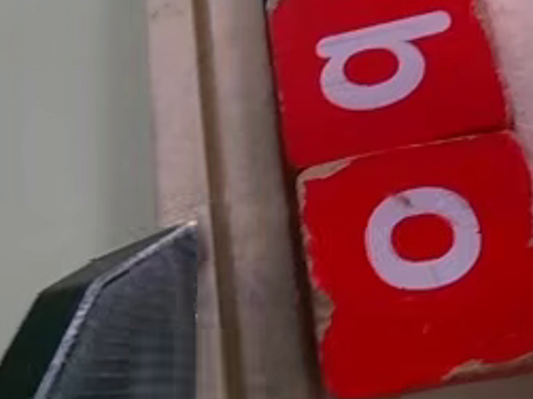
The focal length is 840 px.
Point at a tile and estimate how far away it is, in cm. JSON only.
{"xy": [427, 264], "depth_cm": 10.4}
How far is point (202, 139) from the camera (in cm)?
12.1
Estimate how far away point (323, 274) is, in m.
0.104
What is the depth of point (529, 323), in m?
0.101
